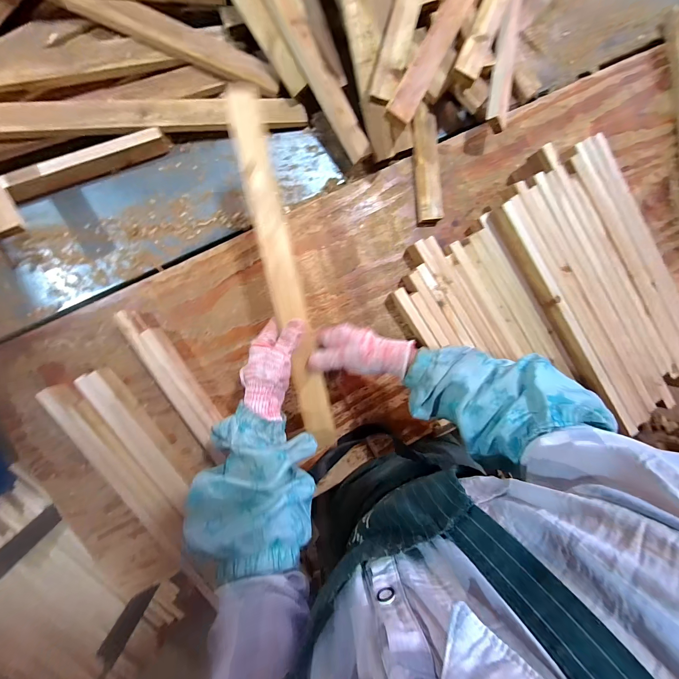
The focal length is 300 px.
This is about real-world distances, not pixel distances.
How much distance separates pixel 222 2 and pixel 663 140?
35.22 inches

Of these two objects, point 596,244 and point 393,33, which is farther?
point 596,244

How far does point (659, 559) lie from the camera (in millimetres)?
141

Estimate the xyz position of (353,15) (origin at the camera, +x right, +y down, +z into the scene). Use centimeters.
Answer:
(2.3, -52.0, 47.4)

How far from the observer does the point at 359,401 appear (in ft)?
1.885

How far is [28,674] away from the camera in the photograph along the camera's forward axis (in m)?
0.777

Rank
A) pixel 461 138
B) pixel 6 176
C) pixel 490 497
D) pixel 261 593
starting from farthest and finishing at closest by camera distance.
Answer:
1. pixel 461 138
2. pixel 6 176
3. pixel 261 593
4. pixel 490 497

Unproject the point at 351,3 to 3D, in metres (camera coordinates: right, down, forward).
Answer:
(0.019, -0.530, 0.467)

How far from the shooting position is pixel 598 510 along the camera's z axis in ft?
0.556

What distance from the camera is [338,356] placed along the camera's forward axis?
1.310ft

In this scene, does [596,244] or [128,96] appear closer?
[128,96]

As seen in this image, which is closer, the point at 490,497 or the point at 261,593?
the point at 490,497

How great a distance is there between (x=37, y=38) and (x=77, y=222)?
0.265 meters

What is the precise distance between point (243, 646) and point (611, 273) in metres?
0.735

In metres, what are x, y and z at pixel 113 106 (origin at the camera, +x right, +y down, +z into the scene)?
(-0.347, -0.356, 0.453)

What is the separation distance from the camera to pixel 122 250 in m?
0.511

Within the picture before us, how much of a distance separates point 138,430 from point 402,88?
27.06 inches

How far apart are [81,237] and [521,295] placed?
785mm

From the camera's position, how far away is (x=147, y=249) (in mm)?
513

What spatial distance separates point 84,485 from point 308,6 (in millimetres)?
888

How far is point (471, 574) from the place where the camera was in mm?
181

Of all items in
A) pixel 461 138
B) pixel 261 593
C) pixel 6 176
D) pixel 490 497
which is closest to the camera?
pixel 490 497

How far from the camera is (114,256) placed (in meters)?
0.509
